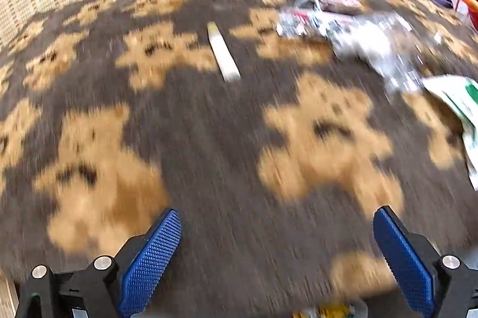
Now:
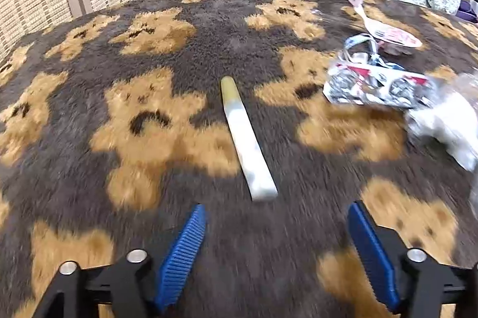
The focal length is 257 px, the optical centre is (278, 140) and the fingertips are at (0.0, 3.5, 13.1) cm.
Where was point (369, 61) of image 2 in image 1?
[312, 12]
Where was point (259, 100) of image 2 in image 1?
[233, 35]
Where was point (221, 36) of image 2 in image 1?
[207, 3]
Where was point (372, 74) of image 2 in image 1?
[311, 18]
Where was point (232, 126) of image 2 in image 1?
[214, 48]
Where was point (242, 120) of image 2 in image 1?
[221, 44]
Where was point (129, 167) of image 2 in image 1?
[144, 70]
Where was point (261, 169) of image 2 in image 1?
[231, 64]
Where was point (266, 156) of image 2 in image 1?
[235, 61]
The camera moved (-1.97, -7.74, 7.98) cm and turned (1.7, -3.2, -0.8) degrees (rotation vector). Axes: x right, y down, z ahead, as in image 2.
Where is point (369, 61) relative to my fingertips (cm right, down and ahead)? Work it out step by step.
Match in image 1: (312, 12)
Lens distortion: too large to triangulate
Estimated depth: about 21.3 cm
Right of the camera: about 8.2 cm
Down from the camera: about -7.1 cm
Offset = (right, down, depth) - fingertips = (8.2, -7.1, 21.3) - (0.0, 3.5, 13.1) = (8.2, -10.6, 8.2) cm
If I closed now, would that point be between the fingertips? no
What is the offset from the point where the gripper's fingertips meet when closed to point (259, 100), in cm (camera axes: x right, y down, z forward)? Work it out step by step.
Match in image 1: (233, 35)
Lens distortion: too large to triangulate
Estimated depth: about 18.5 cm
Right of the camera = (x - centre x) * depth / focal length = (259 - 278) * 18.5 / 257 = -1.4 cm
Down from the camera = (y - centre y) * depth / focal length = (100 - 140) * 18.5 / 257 = -2.9 cm
Offset = (right, down, depth) - fingertips = (-1.4, -2.9, 18.5) - (0.0, 3.5, 13.1) = (-1.4, -6.4, 5.4) cm
If I closed now, would that point be between the fingertips? no
